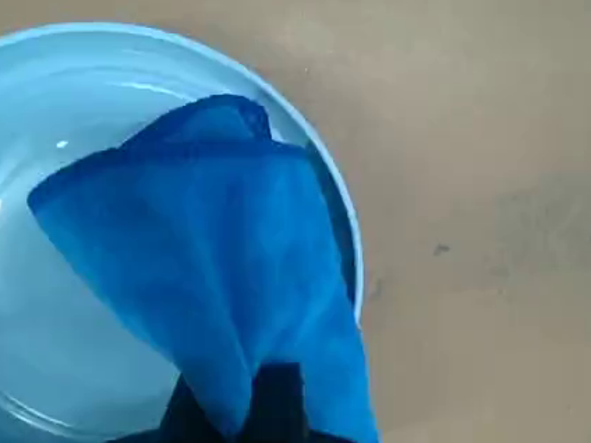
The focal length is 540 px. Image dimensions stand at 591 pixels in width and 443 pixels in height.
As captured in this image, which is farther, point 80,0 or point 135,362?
point 135,362

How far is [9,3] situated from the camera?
203 millimetres

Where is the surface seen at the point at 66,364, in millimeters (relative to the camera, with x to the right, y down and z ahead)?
(-100, 62, 230)

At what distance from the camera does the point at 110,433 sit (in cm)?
23.7

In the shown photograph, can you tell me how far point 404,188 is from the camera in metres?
0.239

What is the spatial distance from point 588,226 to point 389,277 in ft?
0.316

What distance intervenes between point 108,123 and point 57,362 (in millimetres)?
106

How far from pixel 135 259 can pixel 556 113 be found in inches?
7.89

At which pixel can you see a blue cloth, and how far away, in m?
(222,252), 0.125 m

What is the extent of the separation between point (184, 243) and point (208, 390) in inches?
1.29

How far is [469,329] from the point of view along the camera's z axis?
257 mm

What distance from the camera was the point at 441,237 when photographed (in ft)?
0.806

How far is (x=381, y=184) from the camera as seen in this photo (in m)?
0.237

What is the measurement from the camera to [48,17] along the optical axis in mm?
206

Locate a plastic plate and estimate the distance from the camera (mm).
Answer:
(7, 261), 220 mm

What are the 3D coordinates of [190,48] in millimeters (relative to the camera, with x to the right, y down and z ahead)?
(-37, -61, 189)

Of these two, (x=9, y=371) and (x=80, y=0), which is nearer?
(x=80, y=0)

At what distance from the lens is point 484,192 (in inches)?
9.60

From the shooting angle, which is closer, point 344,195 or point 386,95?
point 344,195
